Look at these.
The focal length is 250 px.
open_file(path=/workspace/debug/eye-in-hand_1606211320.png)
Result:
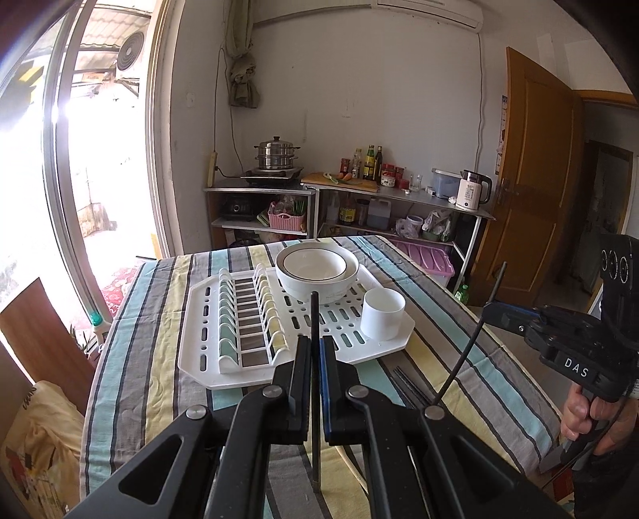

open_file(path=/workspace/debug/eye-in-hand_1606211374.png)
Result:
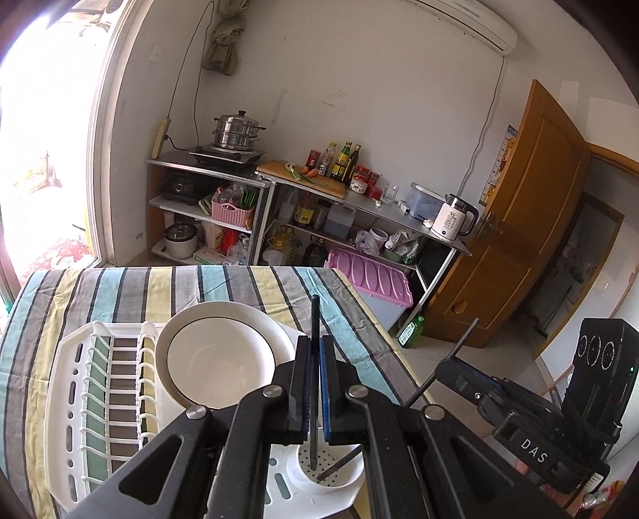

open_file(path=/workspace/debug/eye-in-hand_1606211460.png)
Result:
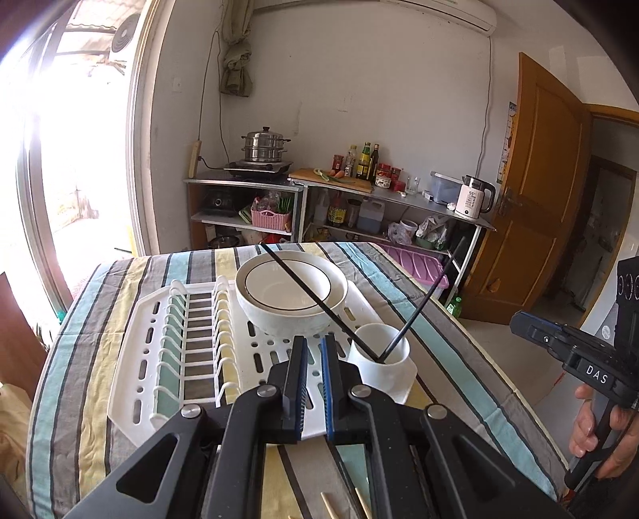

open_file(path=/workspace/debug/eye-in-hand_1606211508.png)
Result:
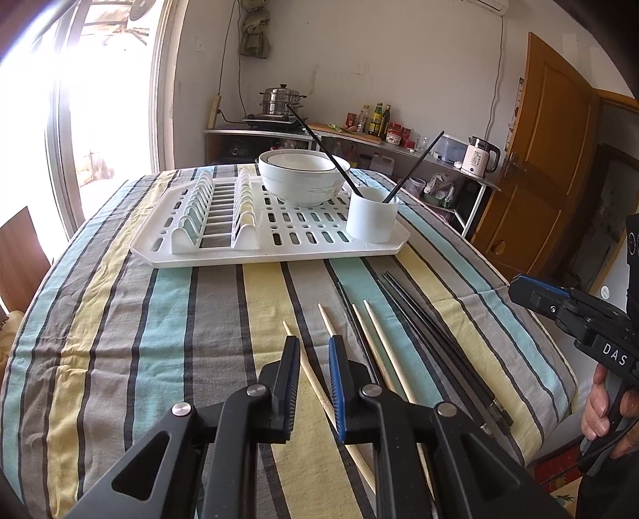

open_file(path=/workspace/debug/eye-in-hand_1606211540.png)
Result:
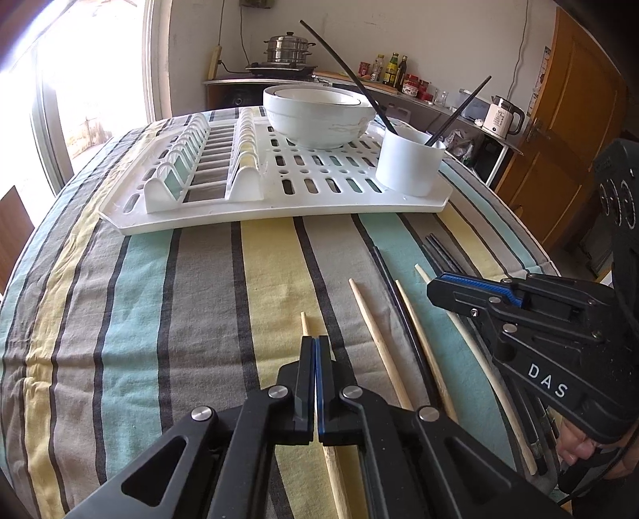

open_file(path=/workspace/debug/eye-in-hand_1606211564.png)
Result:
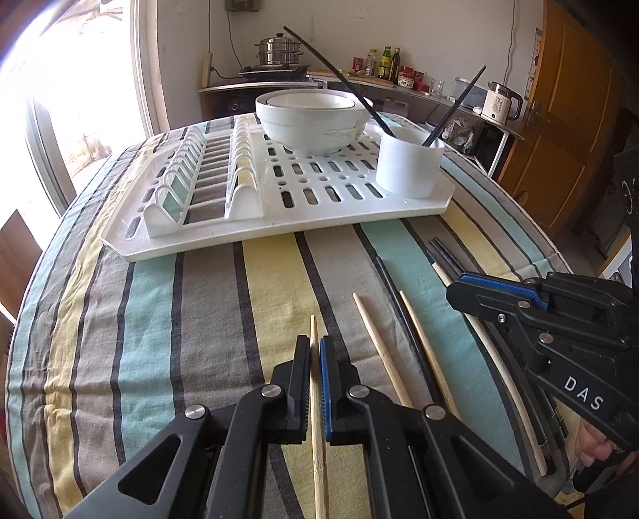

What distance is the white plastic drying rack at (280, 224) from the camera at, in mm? Relative to the camera, the white plastic drying rack at (280, 224) sits at a depth of 190 mm.
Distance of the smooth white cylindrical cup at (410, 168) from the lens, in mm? In this image, the depth of the smooth white cylindrical cup at (410, 168) is roughly 210 mm.
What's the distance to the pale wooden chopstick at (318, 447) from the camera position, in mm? In camera coordinates, the pale wooden chopstick at (318, 447) has a depth of 104 mm.
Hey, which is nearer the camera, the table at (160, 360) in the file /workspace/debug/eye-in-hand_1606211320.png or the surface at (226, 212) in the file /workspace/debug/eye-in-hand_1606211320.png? Of the table at (160, 360) in the file /workspace/debug/eye-in-hand_1606211320.png and the surface at (226, 212) in the file /workspace/debug/eye-in-hand_1606211320.png, the one in front from the camera's view is the table at (160, 360) in the file /workspace/debug/eye-in-hand_1606211320.png.
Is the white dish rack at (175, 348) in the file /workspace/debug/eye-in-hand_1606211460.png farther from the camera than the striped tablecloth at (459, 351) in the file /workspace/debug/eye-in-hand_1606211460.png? no
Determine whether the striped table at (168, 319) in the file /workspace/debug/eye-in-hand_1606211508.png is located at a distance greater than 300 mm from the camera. no
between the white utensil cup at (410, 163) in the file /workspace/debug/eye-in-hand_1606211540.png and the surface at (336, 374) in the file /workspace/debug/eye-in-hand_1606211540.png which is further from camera Comparing the white utensil cup at (410, 163) in the file /workspace/debug/eye-in-hand_1606211540.png with the surface at (336, 374) in the file /workspace/debug/eye-in-hand_1606211540.png, the object at greater depth is the white utensil cup at (410, 163) in the file /workspace/debug/eye-in-hand_1606211540.png.
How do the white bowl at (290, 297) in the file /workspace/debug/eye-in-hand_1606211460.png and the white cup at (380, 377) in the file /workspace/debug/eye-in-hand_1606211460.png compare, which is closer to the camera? Of the white bowl at (290, 297) in the file /workspace/debug/eye-in-hand_1606211460.png and the white cup at (380, 377) in the file /workspace/debug/eye-in-hand_1606211460.png, the shallower in depth is the white cup.
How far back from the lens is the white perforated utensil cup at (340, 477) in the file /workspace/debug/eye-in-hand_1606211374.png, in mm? The white perforated utensil cup at (340, 477) in the file /workspace/debug/eye-in-hand_1606211374.png is at a depth of 179 mm.
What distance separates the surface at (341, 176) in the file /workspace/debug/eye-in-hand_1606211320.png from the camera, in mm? Seen from the camera, the surface at (341, 176) in the file /workspace/debug/eye-in-hand_1606211320.png lies at a depth of 1452 mm.
